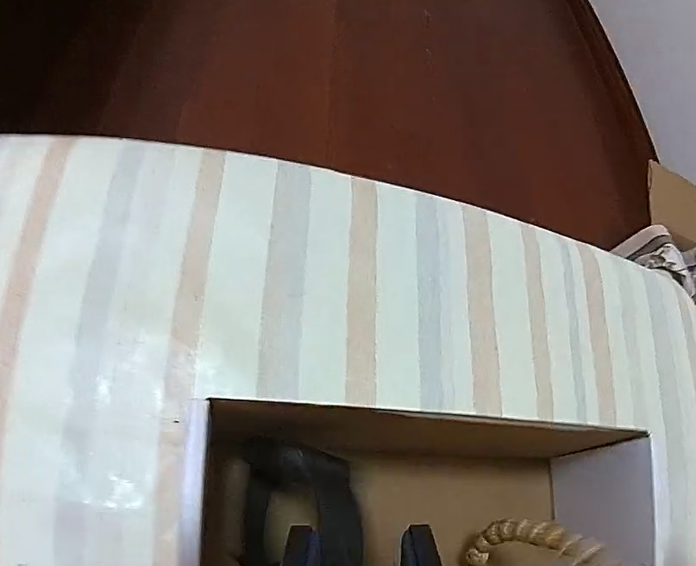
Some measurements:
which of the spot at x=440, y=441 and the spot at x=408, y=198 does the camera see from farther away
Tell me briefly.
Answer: Probably the spot at x=408, y=198.
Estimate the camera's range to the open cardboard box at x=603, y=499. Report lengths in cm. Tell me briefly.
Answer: 20.2 cm.
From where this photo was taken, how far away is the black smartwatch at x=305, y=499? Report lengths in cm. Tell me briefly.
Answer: Somewhere near 20.3 cm.
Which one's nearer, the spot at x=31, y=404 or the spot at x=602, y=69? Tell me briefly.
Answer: The closer one is the spot at x=31, y=404.
